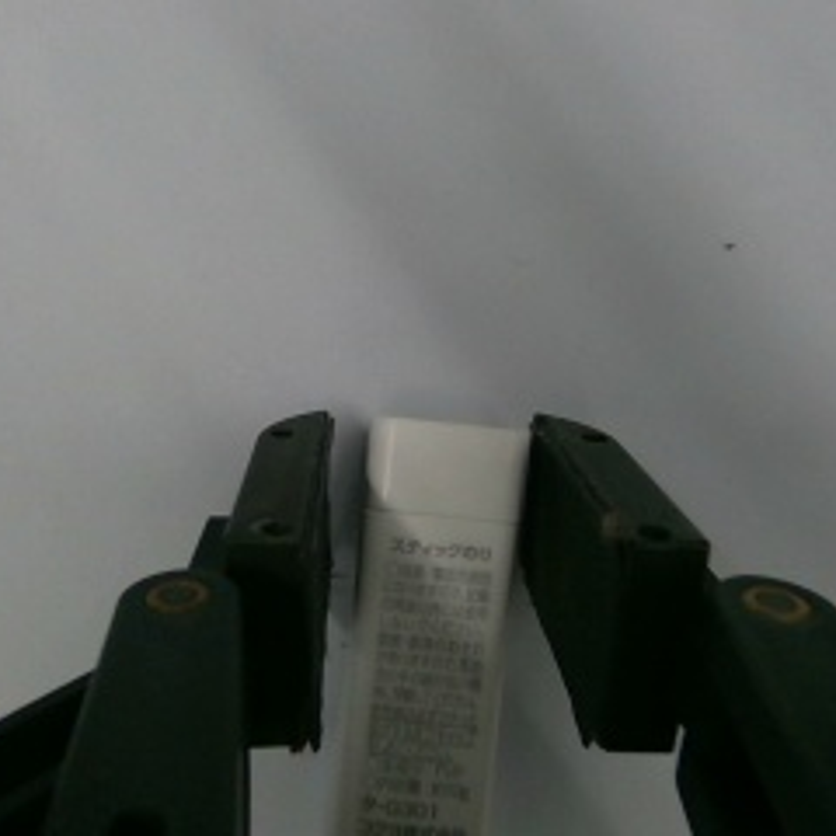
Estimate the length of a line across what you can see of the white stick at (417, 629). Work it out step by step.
Real size ≈ 1.8 cm
Edges: (359, 625), (501, 637)
Size in pixels = √((501 - 359)² + (637 - 625)²) = 143 px
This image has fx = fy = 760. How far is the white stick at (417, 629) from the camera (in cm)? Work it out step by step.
Depth = focal length × real size / size in pixels = 760 × 1.8 / 143 = 9.6 cm
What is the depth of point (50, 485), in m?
0.115
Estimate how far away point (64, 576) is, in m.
0.114
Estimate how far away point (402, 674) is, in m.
0.094
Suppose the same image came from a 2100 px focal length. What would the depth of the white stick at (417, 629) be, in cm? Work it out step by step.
Depth = focal length × real size / size in pixels = 2100 × 1.8 / 143 = 26.4 cm
